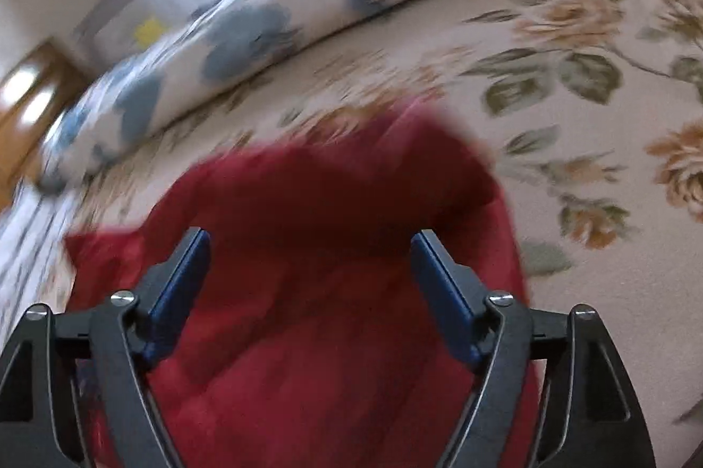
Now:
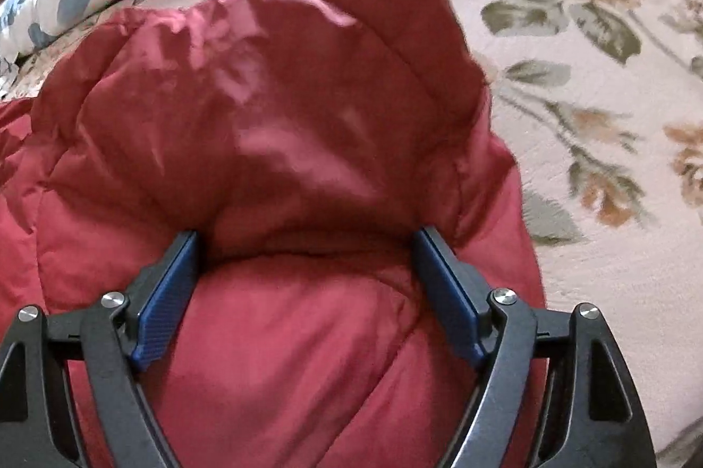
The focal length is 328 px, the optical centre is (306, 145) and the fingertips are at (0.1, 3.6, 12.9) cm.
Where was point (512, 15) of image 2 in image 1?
[506, 93]
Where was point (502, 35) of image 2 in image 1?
[500, 116]
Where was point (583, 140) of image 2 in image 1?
[571, 187]
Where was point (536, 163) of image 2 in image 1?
[531, 217]
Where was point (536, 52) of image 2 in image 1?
[528, 122]
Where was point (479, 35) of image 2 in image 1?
[481, 123]
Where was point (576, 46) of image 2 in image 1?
[562, 104]
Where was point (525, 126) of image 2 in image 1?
[521, 191]
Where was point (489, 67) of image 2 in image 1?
[489, 150]
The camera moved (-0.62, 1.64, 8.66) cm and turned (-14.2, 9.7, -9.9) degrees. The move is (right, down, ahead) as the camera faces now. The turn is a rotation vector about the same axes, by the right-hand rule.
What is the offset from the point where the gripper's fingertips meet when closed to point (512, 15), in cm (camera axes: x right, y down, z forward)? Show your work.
Same point in image 1: (506, 93)
Lens distortion: too large to triangulate
Estimated depth ≈ 23.5 cm
Right of the camera ≈ 18.5 cm
Down from the camera ≈ -11.8 cm
From the fingertips = (right, down, depth) - fingertips = (18.5, -11.8, 23.5) - (0.1, 3.6, 12.9) = (18.4, -15.4, 10.6) cm
Is that point where the fingertips would close? no
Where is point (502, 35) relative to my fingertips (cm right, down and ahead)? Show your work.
Same point in image 1: (500, 116)
Lens distortion: too large to triangulate
Estimated depth ≈ 22.5 cm
Right of the camera ≈ 16.2 cm
Down from the camera ≈ -9.2 cm
From the fingertips = (right, down, depth) - fingertips = (16.2, -9.2, 22.5) - (0.1, 3.6, 12.9) = (16.1, -12.8, 9.6) cm
Is that point where the fingertips would close? no
